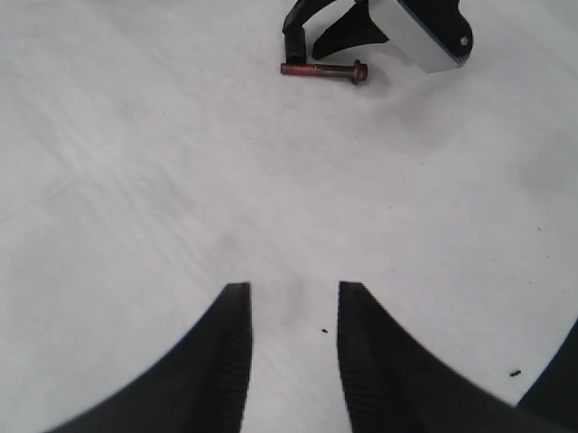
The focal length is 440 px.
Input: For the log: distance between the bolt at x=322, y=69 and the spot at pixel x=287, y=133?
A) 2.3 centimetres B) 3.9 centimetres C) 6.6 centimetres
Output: C) 6.6 centimetres
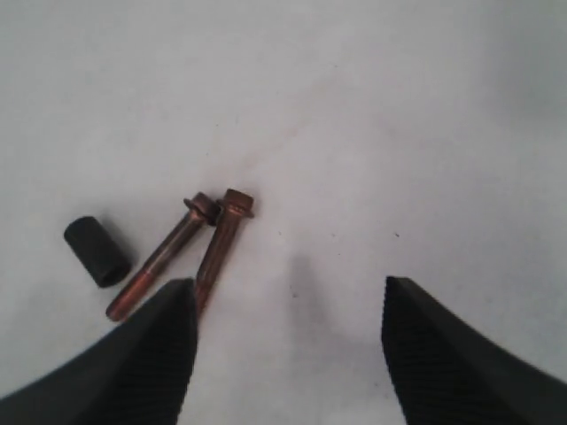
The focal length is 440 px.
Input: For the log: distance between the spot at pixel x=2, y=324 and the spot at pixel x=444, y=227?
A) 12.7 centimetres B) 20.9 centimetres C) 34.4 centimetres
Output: B) 20.9 centimetres
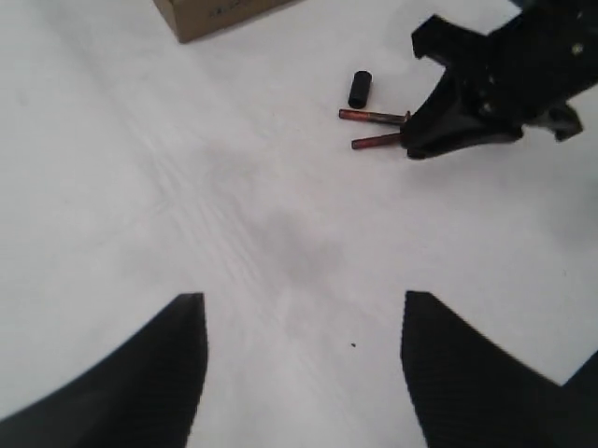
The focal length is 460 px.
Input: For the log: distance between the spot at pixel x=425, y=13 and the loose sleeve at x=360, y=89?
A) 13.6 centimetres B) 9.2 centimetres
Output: A) 13.6 centimetres
